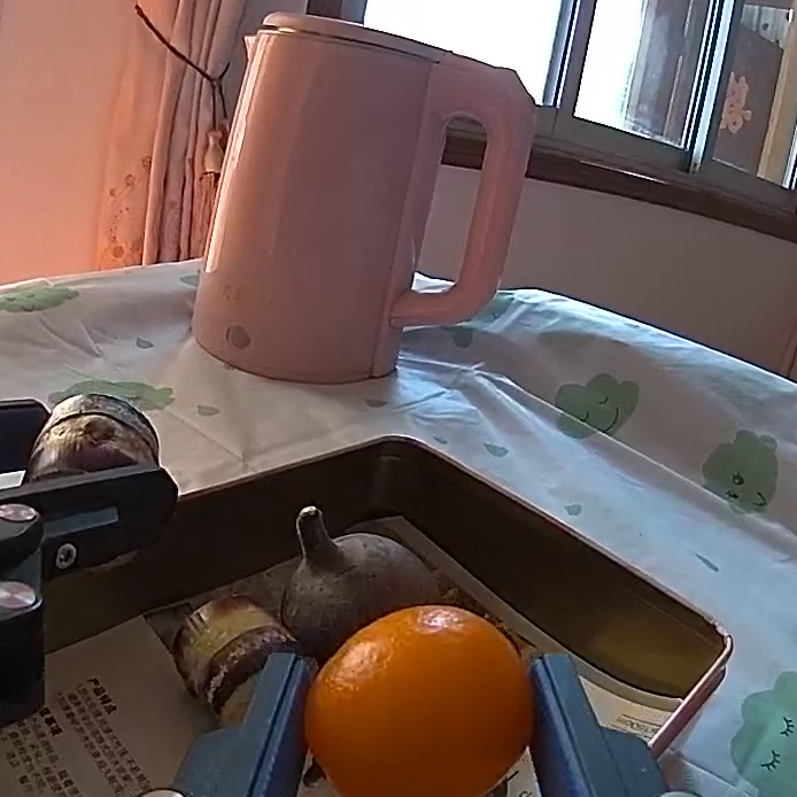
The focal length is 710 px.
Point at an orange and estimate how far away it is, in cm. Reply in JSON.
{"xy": [419, 712], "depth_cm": 10.2}
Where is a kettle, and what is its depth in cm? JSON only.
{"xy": [304, 292], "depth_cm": 38.9}
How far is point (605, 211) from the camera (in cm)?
141.7
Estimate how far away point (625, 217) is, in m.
1.45
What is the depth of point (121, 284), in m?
0.44
